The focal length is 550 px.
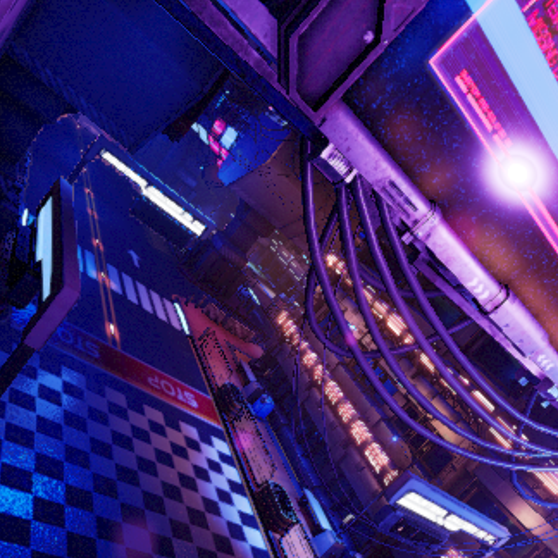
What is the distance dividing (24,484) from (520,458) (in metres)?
16.3

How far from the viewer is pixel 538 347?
588 cm

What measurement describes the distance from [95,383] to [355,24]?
20018 mm

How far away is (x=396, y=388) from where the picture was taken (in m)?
26.1

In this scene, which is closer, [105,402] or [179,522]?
[179,522]

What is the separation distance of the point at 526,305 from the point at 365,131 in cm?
279

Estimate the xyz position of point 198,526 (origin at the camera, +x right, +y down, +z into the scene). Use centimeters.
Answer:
(-277, 859, 1791)

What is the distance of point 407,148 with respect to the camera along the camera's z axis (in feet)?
15.2

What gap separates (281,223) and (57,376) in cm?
3006

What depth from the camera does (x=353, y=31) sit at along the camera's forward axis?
403 centimetres

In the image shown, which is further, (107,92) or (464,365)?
(107,92)

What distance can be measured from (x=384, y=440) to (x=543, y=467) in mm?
15212

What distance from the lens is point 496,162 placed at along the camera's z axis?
484 centimetres

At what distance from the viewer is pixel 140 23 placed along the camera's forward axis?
735 inches

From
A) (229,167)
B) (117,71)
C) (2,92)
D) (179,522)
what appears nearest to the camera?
(179,522)

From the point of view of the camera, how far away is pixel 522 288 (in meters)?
5.65

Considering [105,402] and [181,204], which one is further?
[181,204]

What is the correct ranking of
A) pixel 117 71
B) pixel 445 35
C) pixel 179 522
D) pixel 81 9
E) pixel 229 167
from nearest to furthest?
pixel 445 35 → pixel 179 522 → pixel 81 9 → pixel 117 71 → pixel 229 167

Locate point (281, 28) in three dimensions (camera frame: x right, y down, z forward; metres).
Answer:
(0.03, -1.64, 4.15)

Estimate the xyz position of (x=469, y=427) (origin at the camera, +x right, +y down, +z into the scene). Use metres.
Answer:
(7.81, 6.18, 21.45)

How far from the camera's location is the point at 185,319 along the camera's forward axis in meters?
35.8

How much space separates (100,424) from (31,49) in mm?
12728

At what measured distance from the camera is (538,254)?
5.45 m
